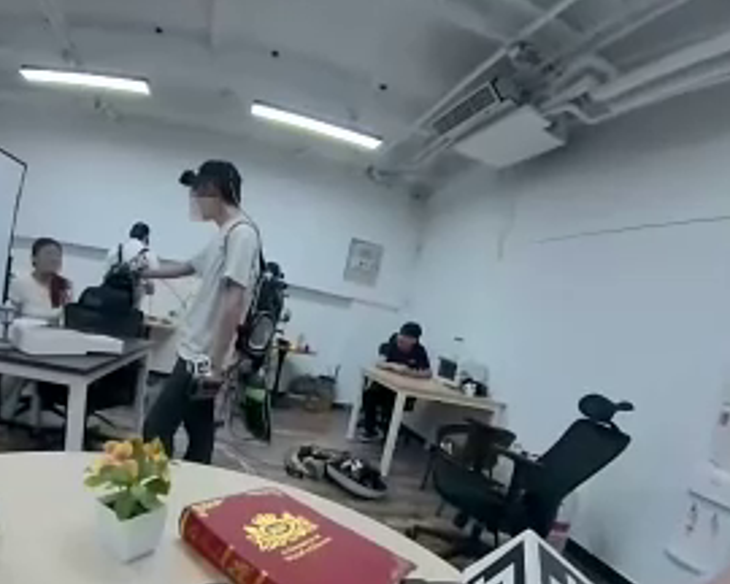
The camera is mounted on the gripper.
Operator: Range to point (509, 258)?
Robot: 3696 mm
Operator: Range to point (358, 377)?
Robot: 5237 mm
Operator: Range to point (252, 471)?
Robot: 2480 mm
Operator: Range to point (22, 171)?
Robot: 2040 mm
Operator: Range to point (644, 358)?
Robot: 2208 mm
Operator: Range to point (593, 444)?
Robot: 1803 mm
